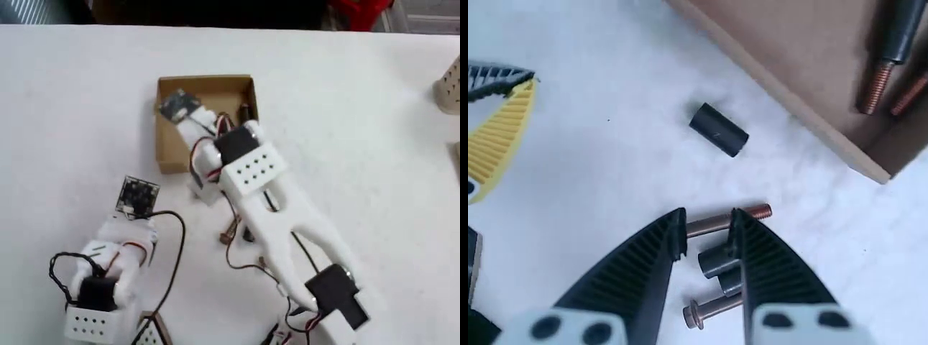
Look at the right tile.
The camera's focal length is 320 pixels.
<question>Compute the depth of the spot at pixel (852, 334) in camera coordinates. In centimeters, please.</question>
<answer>7.2</answer>
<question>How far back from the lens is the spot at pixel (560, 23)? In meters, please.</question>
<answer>0.185</answer>
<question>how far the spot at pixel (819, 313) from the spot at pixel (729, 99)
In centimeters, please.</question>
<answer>14.6</answer>
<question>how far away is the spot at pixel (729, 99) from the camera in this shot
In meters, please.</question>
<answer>0.199</answer>
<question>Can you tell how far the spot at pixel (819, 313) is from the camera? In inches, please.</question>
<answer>3.1</answer>
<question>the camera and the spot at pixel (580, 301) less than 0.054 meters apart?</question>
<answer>No</answer>
